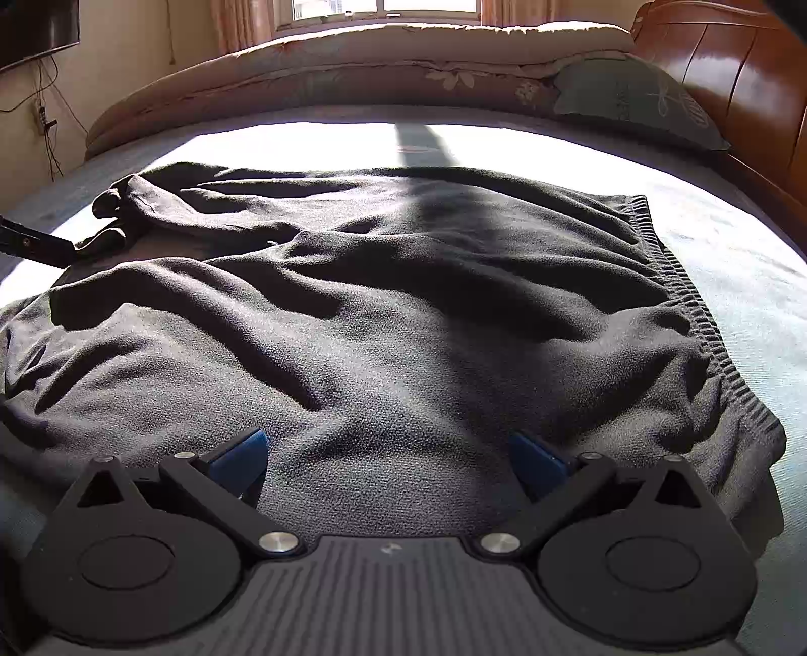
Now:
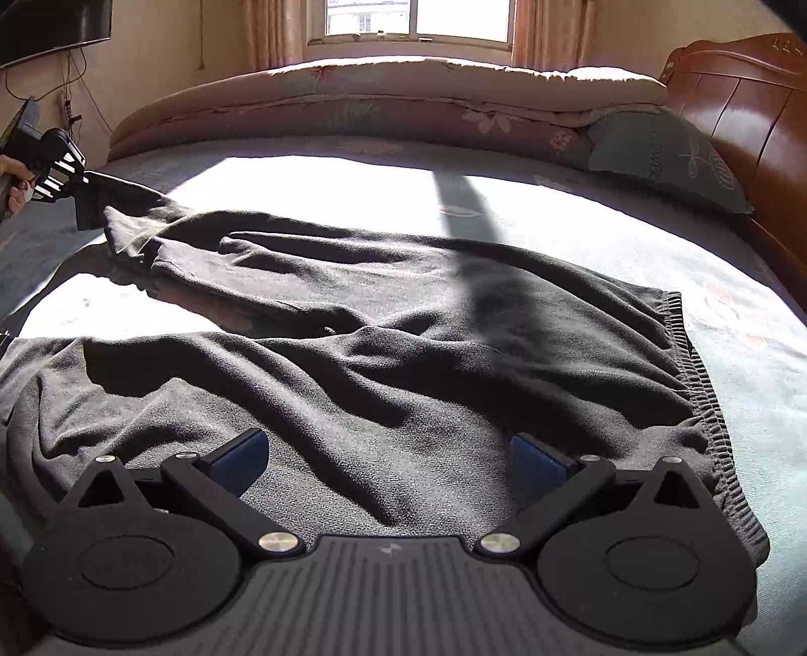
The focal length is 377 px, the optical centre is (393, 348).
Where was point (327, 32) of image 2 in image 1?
[295, 17]
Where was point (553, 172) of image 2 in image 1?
[520, 119]
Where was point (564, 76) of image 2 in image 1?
[525, 29]
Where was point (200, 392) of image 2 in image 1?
[146, 311]
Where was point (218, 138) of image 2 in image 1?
[189, 123]
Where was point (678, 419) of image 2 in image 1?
[652, 303]
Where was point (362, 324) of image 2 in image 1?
[300, 231]
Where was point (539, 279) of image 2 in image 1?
[492, 192]
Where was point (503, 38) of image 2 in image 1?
[473, 9]
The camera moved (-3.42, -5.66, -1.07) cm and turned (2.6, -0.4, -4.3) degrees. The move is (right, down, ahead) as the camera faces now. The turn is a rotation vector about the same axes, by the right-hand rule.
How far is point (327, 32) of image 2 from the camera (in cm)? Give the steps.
Same point in image 1: (295, 17)
Lens distortion: too large to triangulate
Depth by eye ≈ 187.7 cm
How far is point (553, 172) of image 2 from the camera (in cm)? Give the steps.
Same point in image 1: (520, 119)
Lens distortion: too large to triangulate
Depth by eye ≈ 67.7 cm
